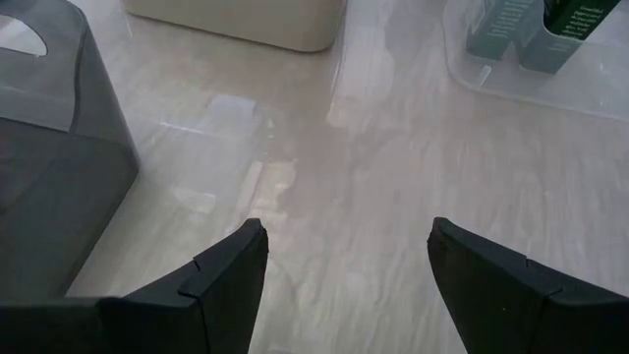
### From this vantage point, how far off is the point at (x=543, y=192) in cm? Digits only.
21.2

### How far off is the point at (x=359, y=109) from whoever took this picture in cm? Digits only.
24.2

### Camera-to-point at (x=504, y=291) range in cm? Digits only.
6.8

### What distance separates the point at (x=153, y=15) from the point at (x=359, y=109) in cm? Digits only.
18.7

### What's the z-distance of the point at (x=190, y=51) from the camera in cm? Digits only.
25.5

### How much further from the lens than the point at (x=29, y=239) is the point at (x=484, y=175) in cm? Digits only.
10.1

